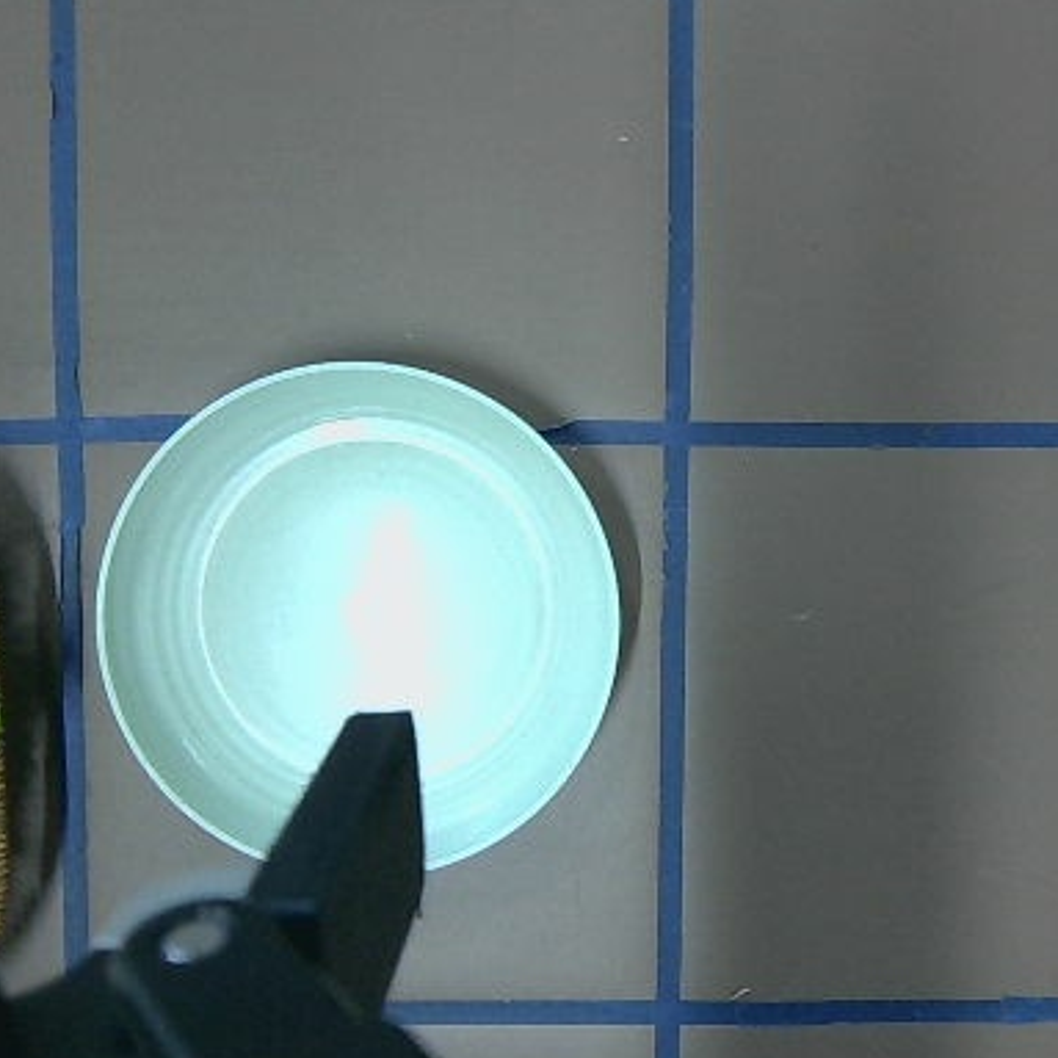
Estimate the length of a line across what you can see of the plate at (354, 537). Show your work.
Physical span ≈ 19.6 cm
Opposite edges: (98, 595), (616, 628)
Span in the image = √((616 − 98)² + (628 − 595)²) = 519 px
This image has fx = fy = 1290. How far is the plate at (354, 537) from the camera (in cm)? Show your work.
Depth = focal length × physical span ÷ span in the image = 1290 × 19.6 ÷ 519 = 48.7 cm
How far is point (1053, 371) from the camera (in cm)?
51.3
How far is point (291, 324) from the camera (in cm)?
50.6
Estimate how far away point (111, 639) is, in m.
0.49
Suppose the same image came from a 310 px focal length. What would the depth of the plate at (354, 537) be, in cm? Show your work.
Depth = focal length × physical span ÷ span in the image = 310 × 19.6 ÷ 519 = 11.7 cm
